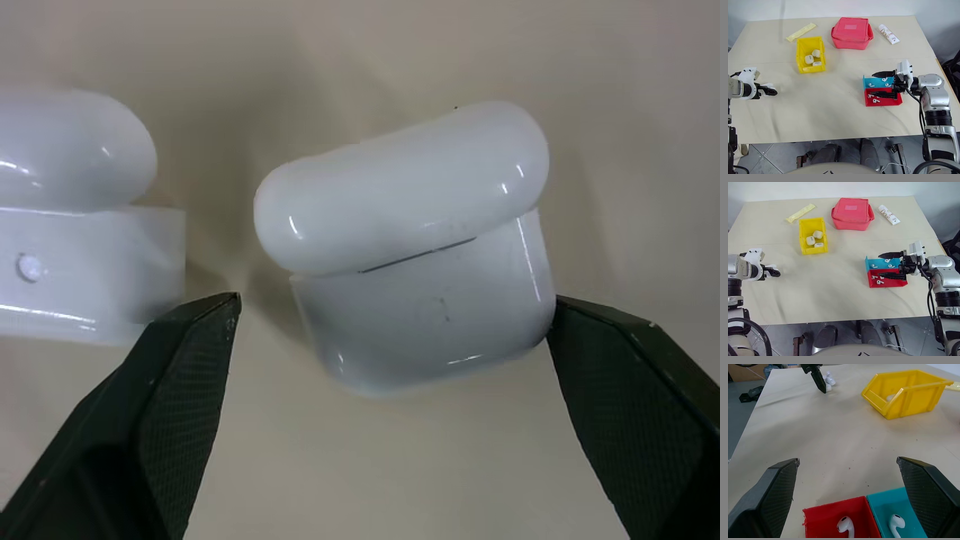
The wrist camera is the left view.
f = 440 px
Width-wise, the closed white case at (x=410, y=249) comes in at 5.1 centimeters.
